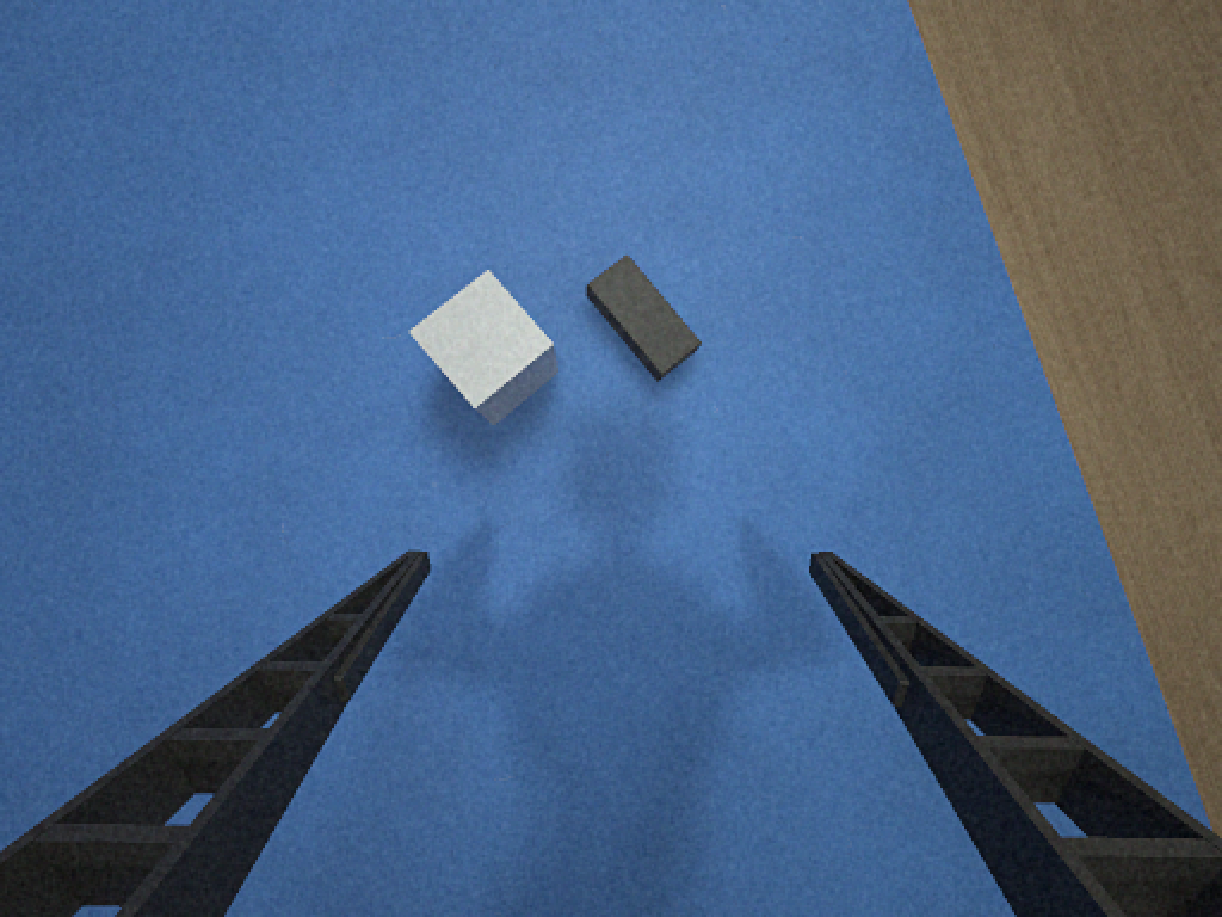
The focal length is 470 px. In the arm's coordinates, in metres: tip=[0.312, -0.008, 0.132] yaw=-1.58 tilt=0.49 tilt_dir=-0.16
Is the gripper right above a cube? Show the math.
Cube: pixel (488, 347)
Where the gripper would land: (604, 539)
Gap right in the image ≈ -0.043 m
Gap up in the image ≈ 0.069 m
Image right, in the arm's axes = (cos(yaw), sin(yaw)) = (cos(-1.58), sin(-1.58)) = (-0.009, -1.000)
Image up, in the arm's axes = (-sin(yaw), cos(yaw)) = (1.000, -0.009)
Move = gap right · image right + gap up · image up = -0.043 · (-0.009, -1.000) + 0.069 · (1.000, -0.009) = (0.069, 0.042) m
New position = tip + move = (0.312, -0.008) + (0.069, 0.042) = (0.381, 0.034) m
Length of the move = √(0.069² + 0.042²) = 0.081 m
Lined up (within 0.02 m)? 0.081 ≥ 0.02, so no
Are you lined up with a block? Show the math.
Block: pixel (643, 318)
Where the gripper would land: (604, 539)
Gap right in the image ≈ 0.014 m
Gap up in the image ≈ 0.090 m
Image right, in the arm's axes = (cos(yaw), sin(yaw)) = (cos(-1.58), sin(-1.58)) = (-0.009, -1.000)
Image up, in the arm's axes = (-sin(yaw), cos(yaw)) = (1.000, -0.009)
Move = gap right · image right + gap up · image up = 0.014 · (-0.009, -1.000) + 0.090 · (1.000, -0.009) = (0.090, -0.015) m
New position = tip + move = (0.312, -0.008) + (0.090, -0.015) = (0.402, -0.023) m
Length of the move = √(0.090² + (-0.015)²) = 0.091 m
Lined up (within 0.02 m)? 0.091 ≥ 0.02, so no
